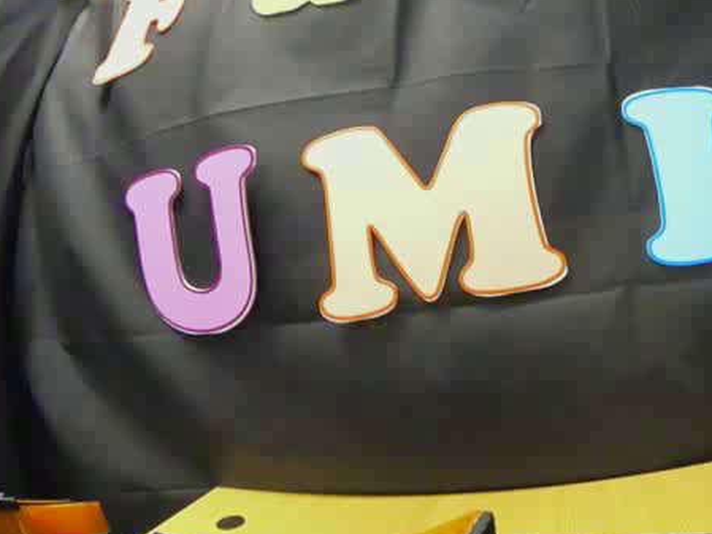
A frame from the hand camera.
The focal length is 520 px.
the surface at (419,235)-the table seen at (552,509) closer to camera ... the table seen at (552,509)
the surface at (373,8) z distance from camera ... 808 millimeters
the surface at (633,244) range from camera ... 654 millimeters
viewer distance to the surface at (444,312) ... 737 millimeters
